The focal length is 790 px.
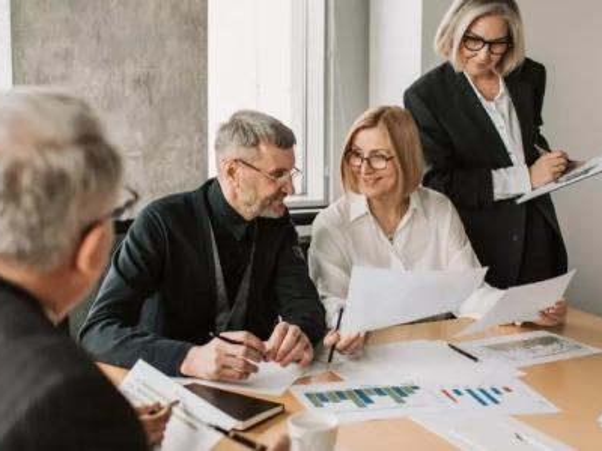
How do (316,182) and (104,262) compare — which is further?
(316,182)

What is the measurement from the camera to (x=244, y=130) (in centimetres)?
191

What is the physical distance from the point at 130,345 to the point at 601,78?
2607mm

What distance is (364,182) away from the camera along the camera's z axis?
2.24 metres

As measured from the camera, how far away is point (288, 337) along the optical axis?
162 centimetres

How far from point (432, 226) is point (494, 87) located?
0.53 m

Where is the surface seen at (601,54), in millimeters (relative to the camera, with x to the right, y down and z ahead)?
(1298, -738, 3415)

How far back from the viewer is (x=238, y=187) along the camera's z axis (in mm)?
1937

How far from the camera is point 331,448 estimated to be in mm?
1169

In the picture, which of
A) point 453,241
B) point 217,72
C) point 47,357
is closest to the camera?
point 47,357

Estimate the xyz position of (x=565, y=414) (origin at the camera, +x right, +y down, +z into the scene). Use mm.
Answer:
(478, 341, 1429)

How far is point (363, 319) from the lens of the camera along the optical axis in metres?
1.70

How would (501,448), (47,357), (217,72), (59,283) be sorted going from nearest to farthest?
(47,357), (59,283), (501,448), (217,72)

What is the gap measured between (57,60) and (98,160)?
1895mm

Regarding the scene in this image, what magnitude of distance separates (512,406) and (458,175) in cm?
114

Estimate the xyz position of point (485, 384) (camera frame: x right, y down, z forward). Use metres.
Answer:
(0.36, 0.31, 1.57)

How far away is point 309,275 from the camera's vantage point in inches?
83.0

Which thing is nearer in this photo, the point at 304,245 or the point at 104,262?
the point at 104,262

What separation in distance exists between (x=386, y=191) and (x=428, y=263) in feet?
0.82

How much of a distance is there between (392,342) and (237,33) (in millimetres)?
1747

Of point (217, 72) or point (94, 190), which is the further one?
point (217, 72)

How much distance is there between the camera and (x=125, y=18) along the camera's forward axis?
2.67 metres

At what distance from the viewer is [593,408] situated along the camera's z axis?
1460mm
